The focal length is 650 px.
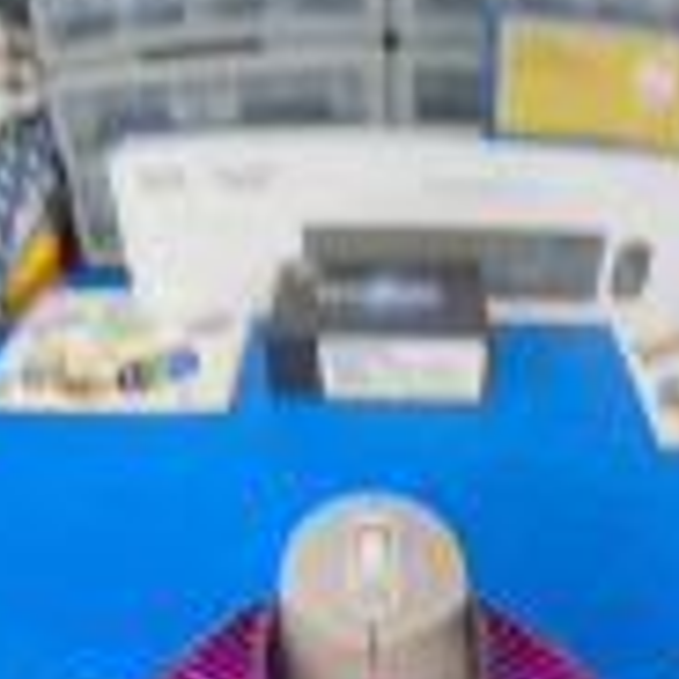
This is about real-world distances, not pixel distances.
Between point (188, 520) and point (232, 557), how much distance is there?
3.9 centimetres

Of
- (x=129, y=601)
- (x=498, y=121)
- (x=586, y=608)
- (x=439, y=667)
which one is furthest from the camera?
(x=498, y=121)

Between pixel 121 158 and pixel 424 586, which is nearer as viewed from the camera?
pixel 424 586

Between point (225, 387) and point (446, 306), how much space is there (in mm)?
164

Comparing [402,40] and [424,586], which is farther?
[402,40]

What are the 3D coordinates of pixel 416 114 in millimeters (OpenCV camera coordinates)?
(58, -172, 469)

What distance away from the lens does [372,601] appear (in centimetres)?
12.8

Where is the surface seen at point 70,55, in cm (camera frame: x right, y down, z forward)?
(-22.4, -23.5, 46.5)

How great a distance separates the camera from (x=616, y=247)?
1.470ft

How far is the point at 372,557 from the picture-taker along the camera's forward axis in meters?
0.135

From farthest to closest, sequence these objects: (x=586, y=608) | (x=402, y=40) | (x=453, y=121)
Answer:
1. (x=453, y=121)
2. (x=402, y=40)
3. (x=586, y=608)

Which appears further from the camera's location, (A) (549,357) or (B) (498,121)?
(A) (549,357)

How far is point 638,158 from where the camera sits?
0.405m

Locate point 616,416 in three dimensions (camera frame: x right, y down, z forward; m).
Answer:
(0.186, 0.052, 0.407)

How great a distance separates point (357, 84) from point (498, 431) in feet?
0.896

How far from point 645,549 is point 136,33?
0.510 meters

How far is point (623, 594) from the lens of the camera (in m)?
0.299

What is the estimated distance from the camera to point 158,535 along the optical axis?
352 millimetres

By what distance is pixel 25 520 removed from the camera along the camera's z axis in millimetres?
361

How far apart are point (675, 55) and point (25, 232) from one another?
0.528 meters

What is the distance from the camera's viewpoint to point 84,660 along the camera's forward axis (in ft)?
0.937

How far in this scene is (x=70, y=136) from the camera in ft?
1.656

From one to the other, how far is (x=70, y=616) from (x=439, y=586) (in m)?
0.262
